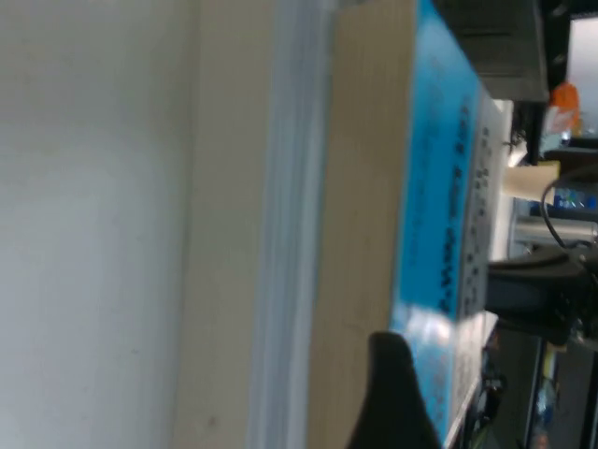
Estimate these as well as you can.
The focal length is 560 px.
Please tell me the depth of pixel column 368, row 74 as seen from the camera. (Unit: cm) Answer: Its depth is about 15.6 cm.
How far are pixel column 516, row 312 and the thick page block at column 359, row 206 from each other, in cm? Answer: Just about 24.9 cm.
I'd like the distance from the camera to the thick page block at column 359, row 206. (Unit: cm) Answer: About 15.8 cm.
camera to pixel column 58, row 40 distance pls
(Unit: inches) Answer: Pixel column 58, row 40 sits about 5.4 in away.
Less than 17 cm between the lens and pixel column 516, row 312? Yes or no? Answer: No
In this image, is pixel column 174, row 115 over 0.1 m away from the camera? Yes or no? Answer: Yes
